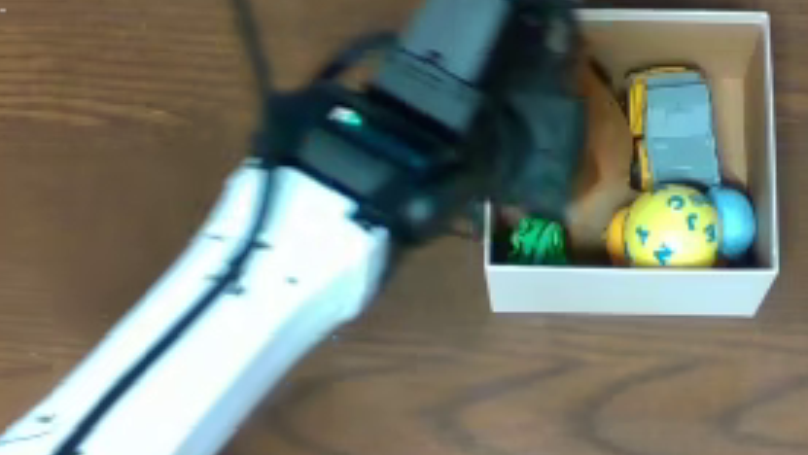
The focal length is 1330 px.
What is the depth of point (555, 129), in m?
0.696
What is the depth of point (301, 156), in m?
0.529
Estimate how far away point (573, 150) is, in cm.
69.4
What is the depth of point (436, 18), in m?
0.580
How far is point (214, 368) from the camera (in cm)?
46.7
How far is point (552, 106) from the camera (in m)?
0.696
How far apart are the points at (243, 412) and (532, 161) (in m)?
0.251
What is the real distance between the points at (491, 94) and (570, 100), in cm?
9.5
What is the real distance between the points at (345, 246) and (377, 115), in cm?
6.9
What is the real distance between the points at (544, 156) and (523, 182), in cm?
1.8
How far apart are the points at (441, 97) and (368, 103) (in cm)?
3.9
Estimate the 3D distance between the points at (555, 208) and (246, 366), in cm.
25.9
